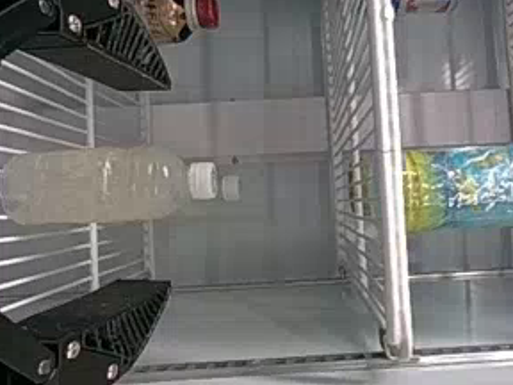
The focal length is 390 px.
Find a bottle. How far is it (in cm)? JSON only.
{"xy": [88, 186], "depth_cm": 28.7}
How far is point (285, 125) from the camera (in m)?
0.583
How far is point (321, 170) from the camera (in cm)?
60.4
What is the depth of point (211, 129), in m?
0.581
